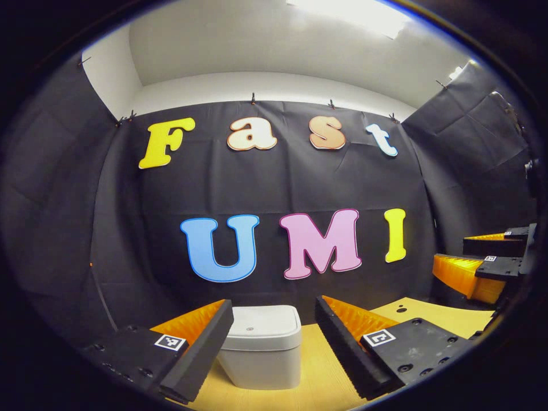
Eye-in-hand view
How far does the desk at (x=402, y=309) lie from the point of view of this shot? approximately 22.8 inches
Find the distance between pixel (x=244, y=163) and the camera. approximately 30.0 inches
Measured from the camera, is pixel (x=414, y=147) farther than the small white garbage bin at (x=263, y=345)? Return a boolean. true
